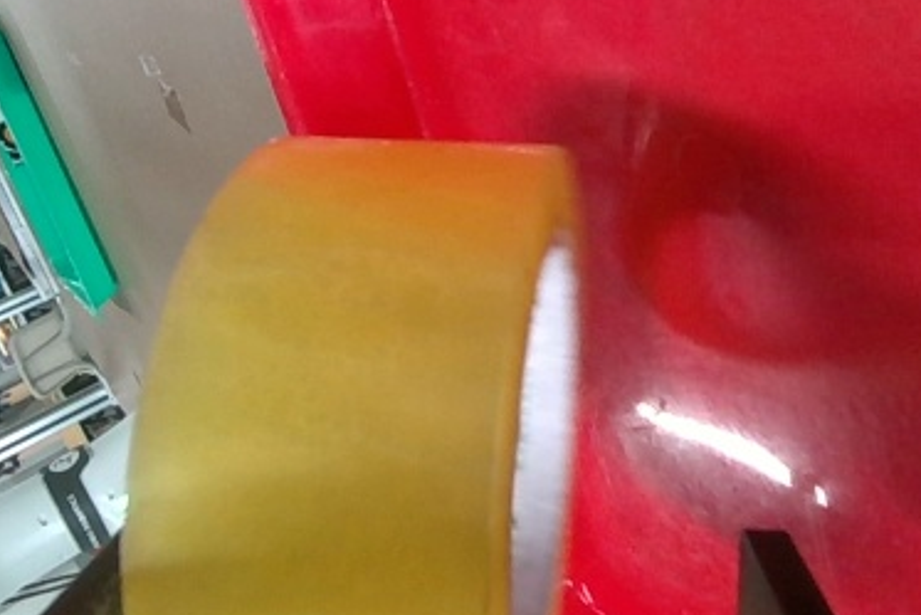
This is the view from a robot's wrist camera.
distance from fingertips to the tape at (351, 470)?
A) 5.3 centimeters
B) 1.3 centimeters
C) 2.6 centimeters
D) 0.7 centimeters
A
